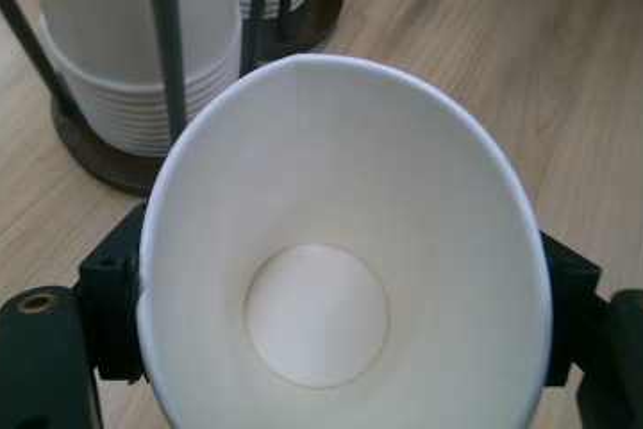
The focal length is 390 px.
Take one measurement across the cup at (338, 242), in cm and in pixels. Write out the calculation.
True size ≈ 7.1 cm
Opposite edges: (141, 242), (540, 242)
Size in pixels = 540 - 141 = 399 px
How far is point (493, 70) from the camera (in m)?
0.247
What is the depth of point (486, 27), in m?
0.261
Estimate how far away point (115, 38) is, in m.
0.122
